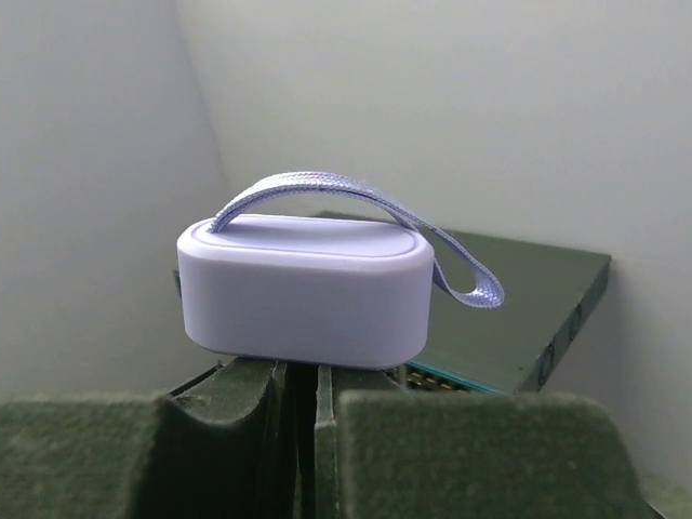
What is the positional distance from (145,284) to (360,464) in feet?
2.777

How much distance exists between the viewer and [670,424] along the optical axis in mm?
577

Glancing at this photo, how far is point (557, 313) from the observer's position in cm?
43.7

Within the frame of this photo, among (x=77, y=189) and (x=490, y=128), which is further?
(x=77, y=189)

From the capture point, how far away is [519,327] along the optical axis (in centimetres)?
42.2

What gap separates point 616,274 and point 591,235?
5.3 centimetres

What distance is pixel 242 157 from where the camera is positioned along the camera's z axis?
2.789 feet

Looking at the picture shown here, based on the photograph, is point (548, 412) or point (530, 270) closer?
point (548, 412)

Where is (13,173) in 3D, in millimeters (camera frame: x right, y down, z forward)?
(-454, -117, 618)

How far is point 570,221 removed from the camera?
553mm

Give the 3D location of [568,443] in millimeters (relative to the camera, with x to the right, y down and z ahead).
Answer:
(15, 12, 32)

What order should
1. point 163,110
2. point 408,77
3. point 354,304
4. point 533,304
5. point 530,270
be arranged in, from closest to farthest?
1. point 354,304
2. point 533,304
3. point 530,270
4. point 408,77
5. point 163,110

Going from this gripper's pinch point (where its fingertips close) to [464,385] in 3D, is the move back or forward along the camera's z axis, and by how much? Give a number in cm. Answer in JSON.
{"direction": "forward", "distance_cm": 21.4}

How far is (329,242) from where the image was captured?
0.095 m

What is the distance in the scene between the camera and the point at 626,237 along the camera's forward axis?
52.2 centimetres

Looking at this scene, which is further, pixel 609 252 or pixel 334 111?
pixel 334 111

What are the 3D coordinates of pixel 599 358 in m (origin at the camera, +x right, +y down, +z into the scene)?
(0.320, 0.125, 0.601)

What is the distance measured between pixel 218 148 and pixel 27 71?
0.329m

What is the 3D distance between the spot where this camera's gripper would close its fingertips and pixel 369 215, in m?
0.606

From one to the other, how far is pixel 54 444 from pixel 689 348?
64.3 cm

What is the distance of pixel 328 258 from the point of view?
8.8cm

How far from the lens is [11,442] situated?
0.030 m

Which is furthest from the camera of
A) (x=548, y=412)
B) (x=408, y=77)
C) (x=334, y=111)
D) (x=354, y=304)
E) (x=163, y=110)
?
(x=163, y=110)

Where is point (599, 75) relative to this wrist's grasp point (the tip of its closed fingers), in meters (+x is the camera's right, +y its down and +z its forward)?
(0.264, -0.203, 0.324)

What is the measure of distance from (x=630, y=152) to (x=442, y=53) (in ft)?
0.764

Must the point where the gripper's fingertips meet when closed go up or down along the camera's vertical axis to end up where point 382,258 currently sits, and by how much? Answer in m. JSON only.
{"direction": "up", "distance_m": 0.018}

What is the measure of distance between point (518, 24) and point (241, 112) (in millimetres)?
470
